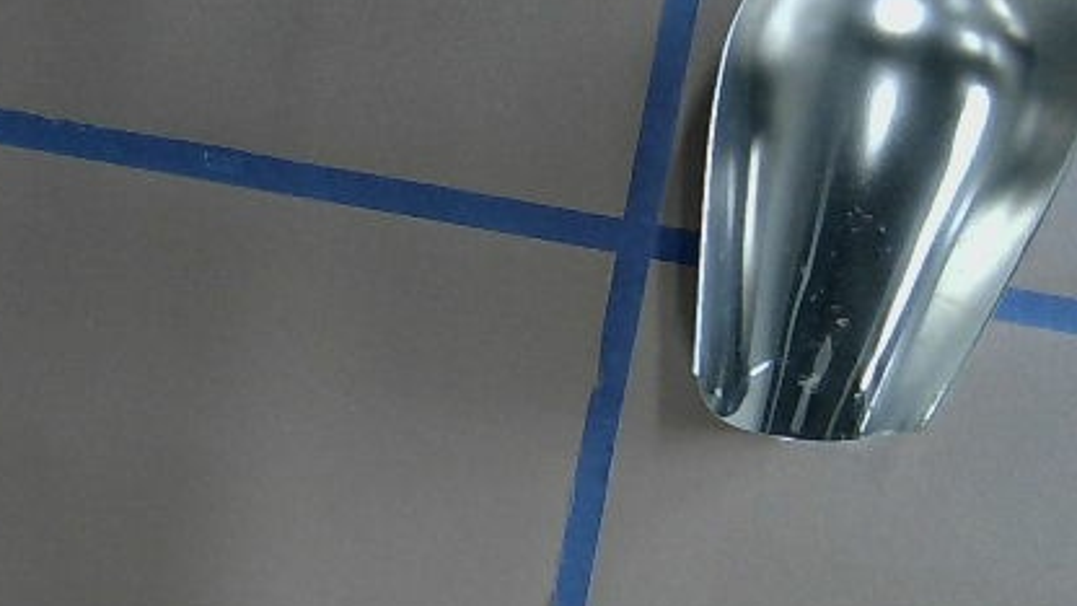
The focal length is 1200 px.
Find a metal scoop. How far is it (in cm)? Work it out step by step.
Position in the image: (891, 164)
Edge pixels: (723, 45), (1065, 171)
Size in pixels = sqrt((1065 - 723)^2 + (171 - 45)^2) = 364 px
Physical size ≈ 9.6 cm
Depth = focal length * physical size / size in pixels = 1200 * 9.6 / 364 = 31.6 cm
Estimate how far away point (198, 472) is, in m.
0.35
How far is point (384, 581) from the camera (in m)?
0.35
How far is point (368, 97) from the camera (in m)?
0.34
